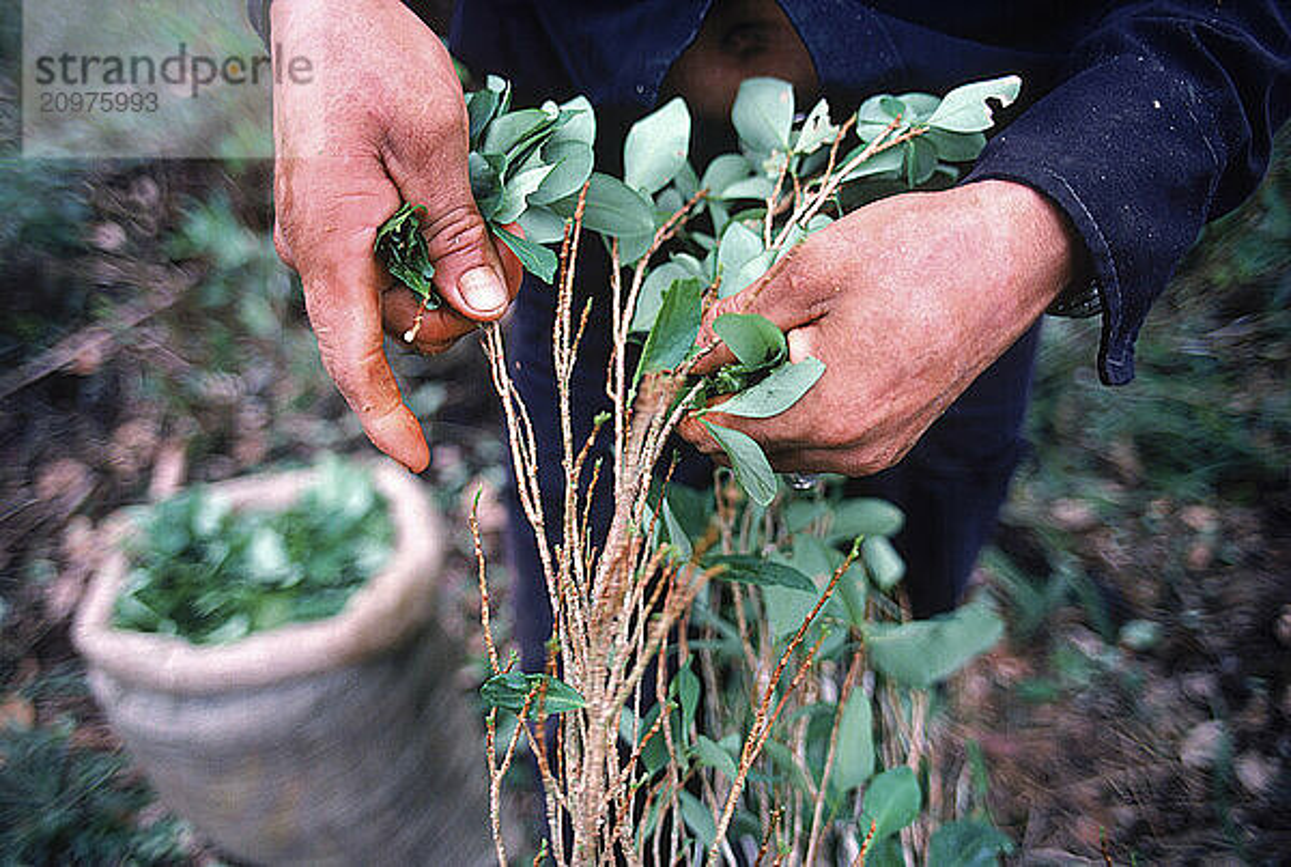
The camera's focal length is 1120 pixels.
Depth reading at the point at 1197,179? (in metres) Number only. -> 0.621
For the point at 57,698 and the basket rim at pixel 287,642, which is farther from the camera? -> point at 57,698
depth from camera for the point at 902,319
(in metres) Number only. -> 0.573
How far off is the basket rim at pixel 287,642 from the point at 902,319? (in metres) Number only. -> 0.668
I'd like to know the distance between the point at 1197,179 and the point at 1020,265. (in metres) Number only. -> 0.121
Give me the range from the camera to the point at 1020,265. (in metres) Number only. -> 0.595
